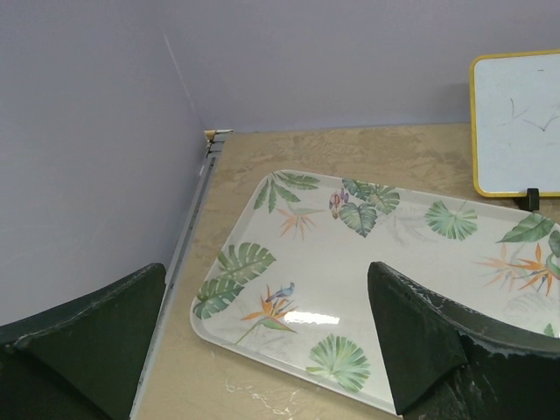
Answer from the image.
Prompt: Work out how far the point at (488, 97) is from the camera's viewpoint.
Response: 49.4 centimeters

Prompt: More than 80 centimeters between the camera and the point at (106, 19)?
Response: nope

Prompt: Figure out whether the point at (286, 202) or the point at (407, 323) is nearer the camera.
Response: the point at (407, 323)

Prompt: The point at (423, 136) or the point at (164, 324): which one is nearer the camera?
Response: the point at (164, 324)

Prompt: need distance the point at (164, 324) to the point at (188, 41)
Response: 46.6 centimeters

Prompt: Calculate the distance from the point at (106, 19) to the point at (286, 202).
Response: 35.7 centimeters

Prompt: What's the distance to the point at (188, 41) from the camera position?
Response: 58.6 centimeters

